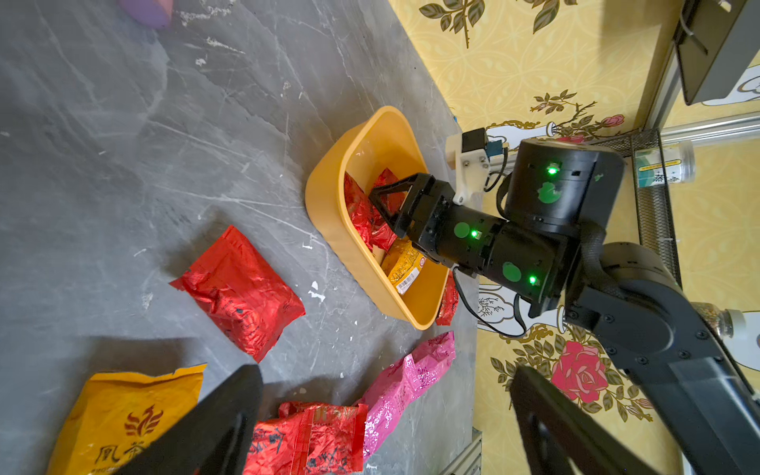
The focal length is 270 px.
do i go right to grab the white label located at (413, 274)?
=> yes
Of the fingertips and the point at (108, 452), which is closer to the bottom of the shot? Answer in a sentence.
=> The point at (108, 452) is closer to the bottom edge than the fingertips.
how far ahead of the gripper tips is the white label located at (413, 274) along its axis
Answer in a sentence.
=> Measured along the approach axis, the fingertips are short of the white label located at (413, 274) by 24.8 cm.
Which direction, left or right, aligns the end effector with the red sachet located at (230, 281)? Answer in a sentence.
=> The red sachet located at (230, 281) lies to the gripper's left.
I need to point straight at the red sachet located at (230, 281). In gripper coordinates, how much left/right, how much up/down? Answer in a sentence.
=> The in-plane displacement from the gripper axis to the red sachet located at (230, 281) amounts to 10.6 cm to the left and 2.5 cm down.
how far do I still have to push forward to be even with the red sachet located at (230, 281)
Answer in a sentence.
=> The red sachet located at (230, 281) lies ahead of the gripper tips, along the gripper axis, by 8.9 cm.
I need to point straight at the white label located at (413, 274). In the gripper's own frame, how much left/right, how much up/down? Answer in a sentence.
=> The sideways and vertical offset from the gripper's axis to the white label located at (413, 274) is 4.5 cm to the right and 13.4 cm down.
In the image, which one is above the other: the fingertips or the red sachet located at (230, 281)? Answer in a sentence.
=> The red sachet located at (230, 281) appears above the fingertips in the image.
